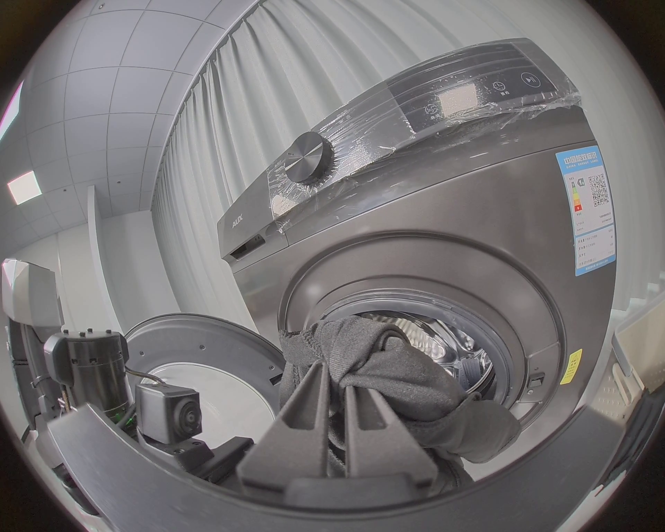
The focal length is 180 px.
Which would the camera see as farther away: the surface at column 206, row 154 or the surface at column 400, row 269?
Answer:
The surface at column 206, row 154, I'd say.
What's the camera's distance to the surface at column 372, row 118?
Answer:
Depth: 5.6 inches.
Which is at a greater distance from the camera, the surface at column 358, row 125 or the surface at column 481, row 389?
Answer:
The surface at column 481, row 389, by depth.
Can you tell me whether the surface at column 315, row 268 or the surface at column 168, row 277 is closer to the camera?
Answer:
The surface at column 315, row 268, by the look of it.
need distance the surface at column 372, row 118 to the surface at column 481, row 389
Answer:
approx 16.7 inches
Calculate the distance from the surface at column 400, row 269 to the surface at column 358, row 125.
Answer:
They're about 6.1 inches apart.
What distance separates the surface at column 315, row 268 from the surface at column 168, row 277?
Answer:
Close to 171.6 inches.
